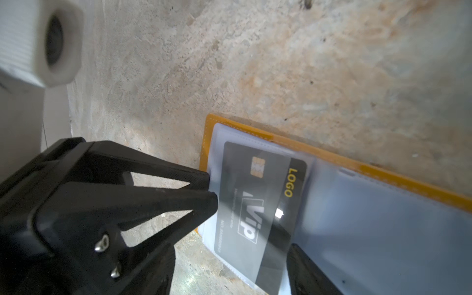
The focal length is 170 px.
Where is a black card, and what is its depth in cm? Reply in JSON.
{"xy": [263, 177], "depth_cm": 11.0}
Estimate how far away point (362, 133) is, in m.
0.079
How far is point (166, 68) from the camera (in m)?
0.163
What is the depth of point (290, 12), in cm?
9.1
